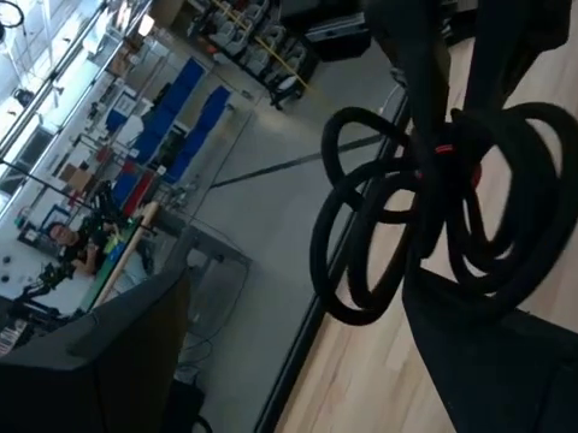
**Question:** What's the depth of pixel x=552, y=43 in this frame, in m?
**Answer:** roughly 0.179 meters

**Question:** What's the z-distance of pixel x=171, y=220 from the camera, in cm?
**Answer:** roughly 309.1 centimeters

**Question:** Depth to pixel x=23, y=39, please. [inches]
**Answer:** roughly 173.3 inches

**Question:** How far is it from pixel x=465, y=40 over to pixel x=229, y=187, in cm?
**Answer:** roughly 423.6 centimeters

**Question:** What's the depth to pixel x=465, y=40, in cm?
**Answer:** roughly 63.3 centimeters

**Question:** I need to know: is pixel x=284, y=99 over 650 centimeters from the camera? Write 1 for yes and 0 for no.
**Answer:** 0

